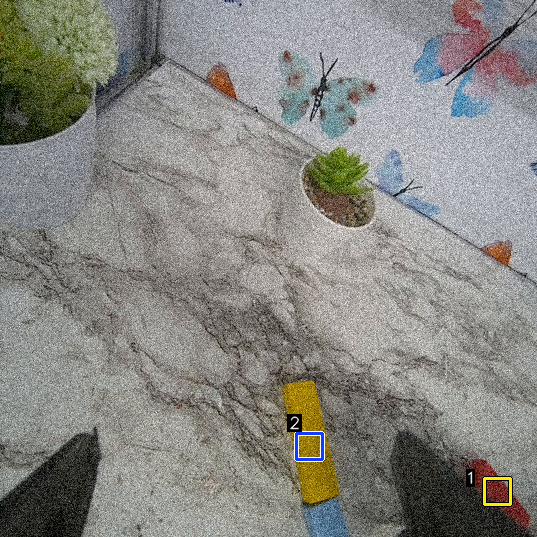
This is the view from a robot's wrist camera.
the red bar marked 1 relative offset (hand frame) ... Right by 26.2 cm, down by 23.3 cm and forward by 11.5 cm.
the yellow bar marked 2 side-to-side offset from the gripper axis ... Right by 6.3 cm.
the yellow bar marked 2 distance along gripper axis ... 11.2 cm.
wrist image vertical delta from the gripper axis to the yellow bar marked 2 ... Down by 16.2 cm.
